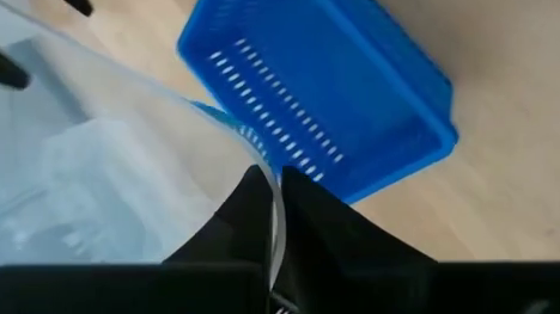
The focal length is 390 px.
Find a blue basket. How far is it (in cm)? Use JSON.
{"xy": [298, 51], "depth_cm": 28.0}
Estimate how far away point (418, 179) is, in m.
0.263
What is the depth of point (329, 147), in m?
0.280
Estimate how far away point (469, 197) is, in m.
0.244
